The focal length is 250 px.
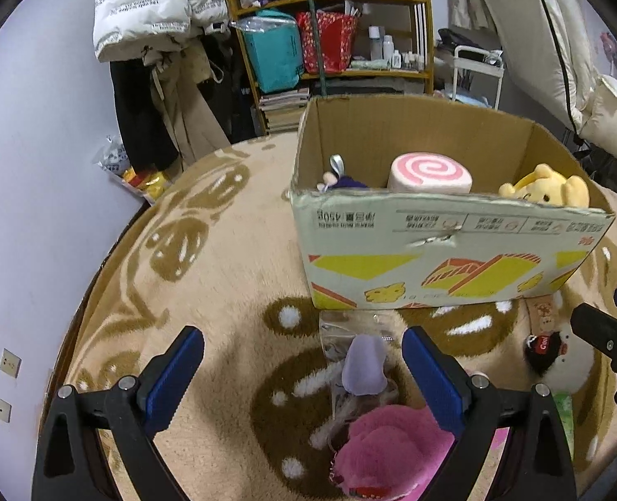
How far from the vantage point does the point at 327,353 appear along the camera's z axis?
16.4cm

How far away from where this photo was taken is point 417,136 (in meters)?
0.206

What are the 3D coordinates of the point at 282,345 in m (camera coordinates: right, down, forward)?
(-0.019, 0.070, 0.177)

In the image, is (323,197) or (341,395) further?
(341,395)

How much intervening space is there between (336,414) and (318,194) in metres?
0.137

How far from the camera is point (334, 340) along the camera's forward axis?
0.169 metres

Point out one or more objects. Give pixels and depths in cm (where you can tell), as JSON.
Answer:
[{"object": "clear bag", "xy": [364, 363]}, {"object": "open cardboard box", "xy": [450, 252], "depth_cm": 12.1}, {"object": "yellow bear plush", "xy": [549, 191]}, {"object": "purple doll", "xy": [343, 182], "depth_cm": 20.7}, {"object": "pink swirl roll plush", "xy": [430, 174], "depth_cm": 19.3}, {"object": "shelf", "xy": [375, 74], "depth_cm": 73.3}]

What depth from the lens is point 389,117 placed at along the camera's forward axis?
197 millimetres

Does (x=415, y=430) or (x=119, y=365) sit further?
(x=119, y=365)

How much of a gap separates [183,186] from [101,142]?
758 mm

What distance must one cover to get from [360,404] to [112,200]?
1.146 metres

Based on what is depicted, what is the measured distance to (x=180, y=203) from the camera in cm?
34.0

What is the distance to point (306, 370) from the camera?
16.3 cm

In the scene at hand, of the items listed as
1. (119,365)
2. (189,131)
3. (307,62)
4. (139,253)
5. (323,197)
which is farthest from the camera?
(189,131)

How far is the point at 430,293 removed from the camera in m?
0.158

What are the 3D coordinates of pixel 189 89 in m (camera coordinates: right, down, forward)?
(-0.430, -0.593, 0.719)

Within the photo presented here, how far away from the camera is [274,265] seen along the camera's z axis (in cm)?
22.4

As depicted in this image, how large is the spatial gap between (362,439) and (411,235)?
0.113 meters
